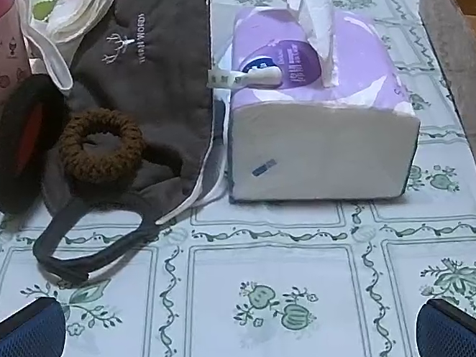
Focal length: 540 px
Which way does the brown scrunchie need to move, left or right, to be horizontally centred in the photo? right
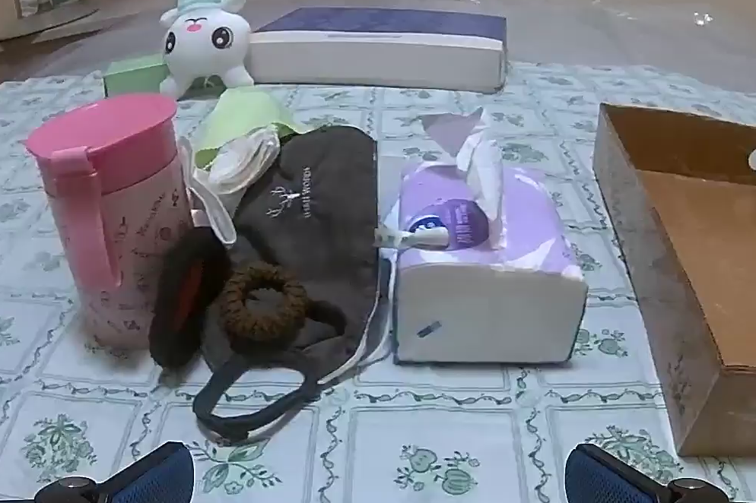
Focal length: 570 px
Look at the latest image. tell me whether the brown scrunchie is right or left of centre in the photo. left
